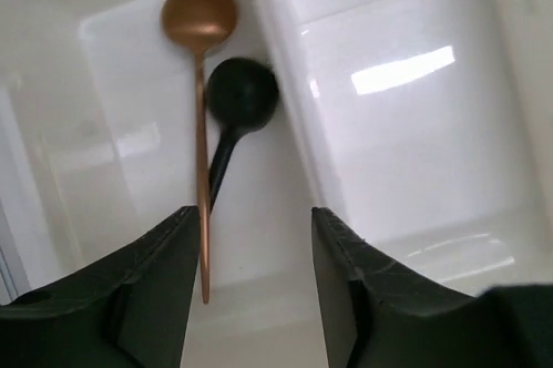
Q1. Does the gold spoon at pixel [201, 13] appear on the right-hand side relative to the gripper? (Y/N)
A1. N

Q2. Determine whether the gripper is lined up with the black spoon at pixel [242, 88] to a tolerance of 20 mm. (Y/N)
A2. N

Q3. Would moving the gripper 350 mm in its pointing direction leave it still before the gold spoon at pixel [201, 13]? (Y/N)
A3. N

